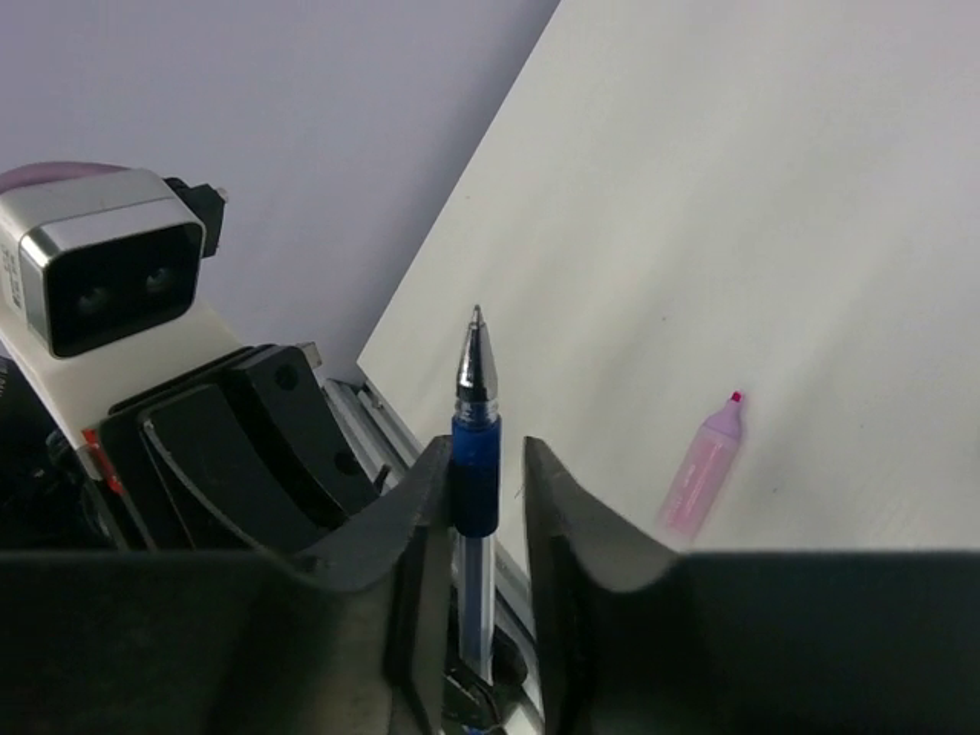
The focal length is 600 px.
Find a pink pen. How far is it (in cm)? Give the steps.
Location: (695, 486)
Opposite edges: (673, 532), (740, 394)
Apparent span = sqrt((740 - 673)^2 + (532 - 394)^2) = 153 px
Real span: about 8.7 cm
Distance from the camera = focal length * real span / apparent span = 600 * 8.7 / 153 = 34.1 cm
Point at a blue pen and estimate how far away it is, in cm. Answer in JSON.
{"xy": [475, 470], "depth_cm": 12.2}
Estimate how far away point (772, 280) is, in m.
0.349
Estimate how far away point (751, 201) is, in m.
0.373
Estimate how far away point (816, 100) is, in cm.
36.1
